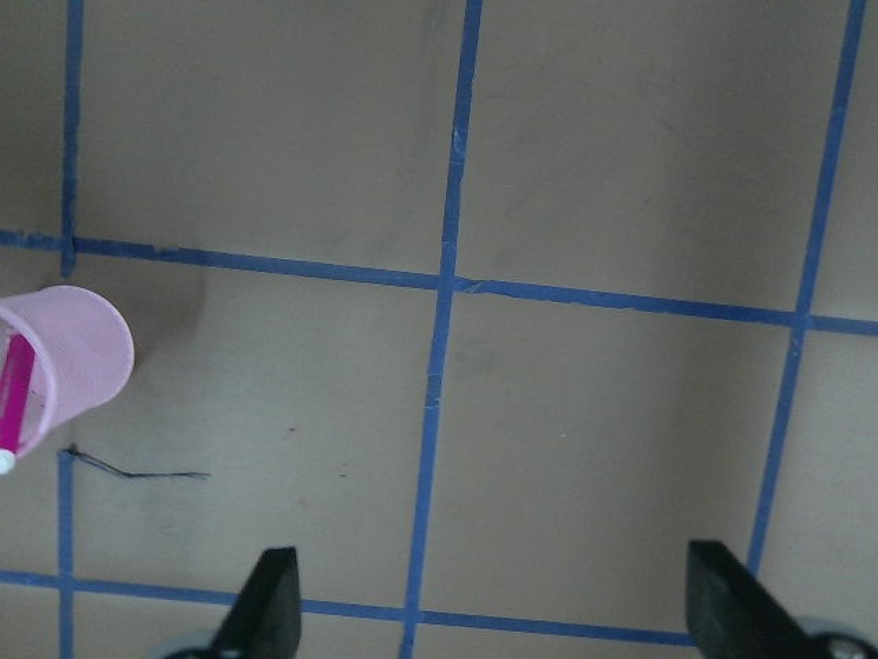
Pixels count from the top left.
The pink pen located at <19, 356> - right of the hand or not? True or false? False.
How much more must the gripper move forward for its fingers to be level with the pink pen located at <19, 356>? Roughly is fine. 21 cm.
